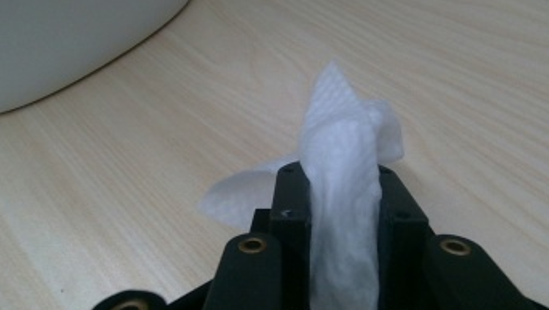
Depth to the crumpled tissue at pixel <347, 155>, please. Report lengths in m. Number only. 0.085
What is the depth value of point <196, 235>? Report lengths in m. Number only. 0.145
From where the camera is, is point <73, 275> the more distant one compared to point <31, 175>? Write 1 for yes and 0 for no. 0
